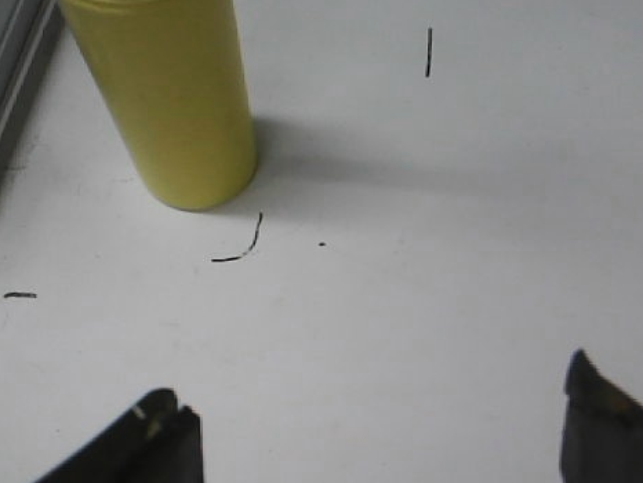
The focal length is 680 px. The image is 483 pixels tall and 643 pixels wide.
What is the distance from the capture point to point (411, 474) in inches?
11.99

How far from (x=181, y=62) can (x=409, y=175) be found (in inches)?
6.06

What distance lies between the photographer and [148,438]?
9.5 centimetres

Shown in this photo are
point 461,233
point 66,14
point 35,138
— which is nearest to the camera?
point 66,14

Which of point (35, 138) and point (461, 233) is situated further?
point (35, 138)

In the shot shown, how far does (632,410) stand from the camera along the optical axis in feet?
0.311

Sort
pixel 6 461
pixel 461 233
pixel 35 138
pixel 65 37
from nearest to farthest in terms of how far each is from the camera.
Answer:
1. pixel 6 461
2. pixel 461 233
3. pixel 35 138
4. pixel 65 37

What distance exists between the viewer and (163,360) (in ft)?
1.080

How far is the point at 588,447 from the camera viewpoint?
0.329 ft

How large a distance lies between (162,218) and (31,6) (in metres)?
0.138

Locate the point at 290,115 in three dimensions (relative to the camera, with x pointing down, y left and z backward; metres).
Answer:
(-0.073, 0.018, -0.393)

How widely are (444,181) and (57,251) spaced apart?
0.206 m

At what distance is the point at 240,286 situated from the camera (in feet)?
1.137

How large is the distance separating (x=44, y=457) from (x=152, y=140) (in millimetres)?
148

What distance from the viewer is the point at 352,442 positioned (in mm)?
311

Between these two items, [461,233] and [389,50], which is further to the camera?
[389,50]

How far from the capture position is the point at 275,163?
37.9cm

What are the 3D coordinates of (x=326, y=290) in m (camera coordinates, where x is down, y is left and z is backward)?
(0.025, -0.003, -0.345)

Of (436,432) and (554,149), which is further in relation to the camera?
(554,149)

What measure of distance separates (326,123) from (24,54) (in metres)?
0.165

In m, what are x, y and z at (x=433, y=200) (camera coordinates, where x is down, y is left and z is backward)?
(-0.022, -0.062, -0.369)

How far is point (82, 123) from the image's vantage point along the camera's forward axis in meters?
0.388

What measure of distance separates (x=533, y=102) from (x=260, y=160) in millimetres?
165
